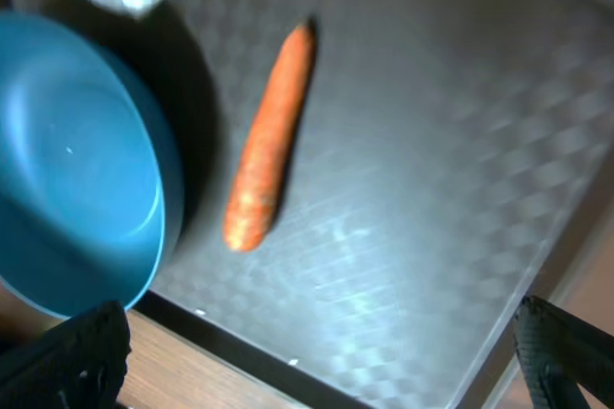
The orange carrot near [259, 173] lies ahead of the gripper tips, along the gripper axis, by 136 millimetres.
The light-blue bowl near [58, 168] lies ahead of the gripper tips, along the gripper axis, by 212 millimetres.
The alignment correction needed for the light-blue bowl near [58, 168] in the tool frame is 198 millimetres to the left and 44 millimetres down.
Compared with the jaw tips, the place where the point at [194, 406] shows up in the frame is lower.
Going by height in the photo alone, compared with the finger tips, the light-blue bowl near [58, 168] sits higher.
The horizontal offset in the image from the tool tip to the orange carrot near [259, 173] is 30 millimetres to the left.
